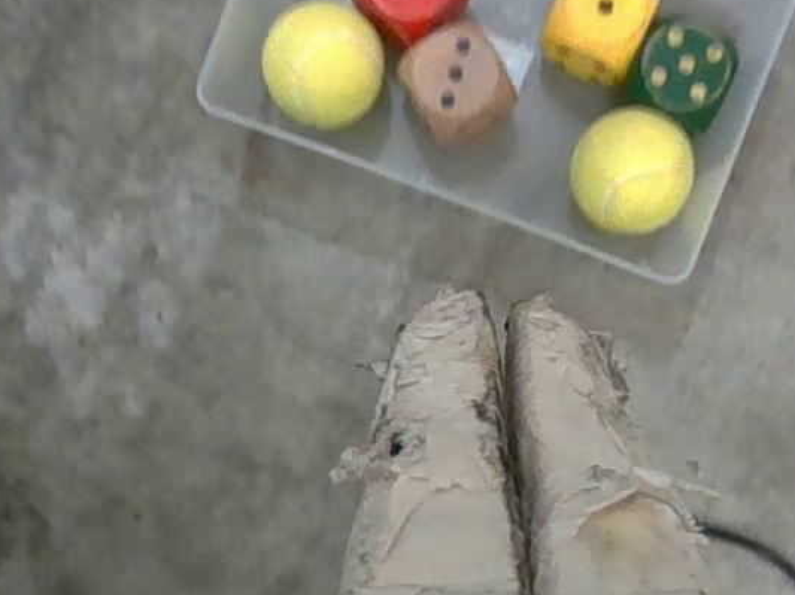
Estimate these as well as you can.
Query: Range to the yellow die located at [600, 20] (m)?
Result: 0.490 m
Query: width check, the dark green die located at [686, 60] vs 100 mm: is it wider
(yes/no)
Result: no
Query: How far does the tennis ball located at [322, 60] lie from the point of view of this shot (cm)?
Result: 48.7 cm
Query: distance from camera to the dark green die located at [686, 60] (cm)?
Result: 48.7 cm
